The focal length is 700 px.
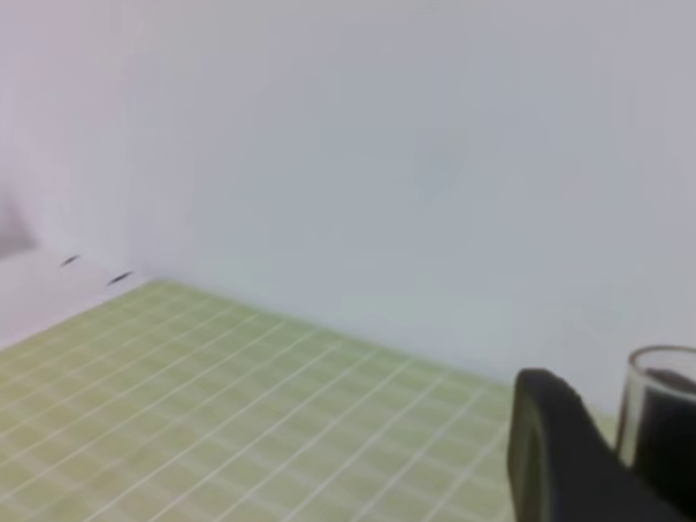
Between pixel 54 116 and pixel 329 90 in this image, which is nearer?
pixel 329 90

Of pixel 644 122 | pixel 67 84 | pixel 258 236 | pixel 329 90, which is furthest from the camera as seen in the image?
pixel 67 84

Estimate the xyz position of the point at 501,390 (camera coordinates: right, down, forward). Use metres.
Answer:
(0.158, 0.134, 0.728)

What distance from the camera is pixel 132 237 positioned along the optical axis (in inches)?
43.01

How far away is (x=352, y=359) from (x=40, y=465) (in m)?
0.341

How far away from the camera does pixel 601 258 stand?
2.066 ft

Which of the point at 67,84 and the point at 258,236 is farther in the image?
the point at 67,84

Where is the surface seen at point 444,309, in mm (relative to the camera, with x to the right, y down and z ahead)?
(104, 53, 755)

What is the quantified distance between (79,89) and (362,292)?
565mm

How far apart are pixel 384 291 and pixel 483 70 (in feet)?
0.892

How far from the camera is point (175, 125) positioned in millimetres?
940

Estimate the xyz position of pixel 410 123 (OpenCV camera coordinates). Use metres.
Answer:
(0.062, -0.138, 0.706)

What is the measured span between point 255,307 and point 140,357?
0.570 ft

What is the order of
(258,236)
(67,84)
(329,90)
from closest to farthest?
(329,90)
(258,236)
(67,84)

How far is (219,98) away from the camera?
2.848 ft

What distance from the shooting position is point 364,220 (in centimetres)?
78.5

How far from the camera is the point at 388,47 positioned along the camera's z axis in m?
0.694

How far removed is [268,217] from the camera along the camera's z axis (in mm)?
881

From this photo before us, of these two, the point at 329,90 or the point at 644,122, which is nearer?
the point at 644,122

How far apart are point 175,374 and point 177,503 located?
0.739 feet

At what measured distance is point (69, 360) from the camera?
84.2cm

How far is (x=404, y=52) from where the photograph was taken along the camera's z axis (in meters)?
0.684

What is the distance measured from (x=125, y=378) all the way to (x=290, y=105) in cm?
36.3
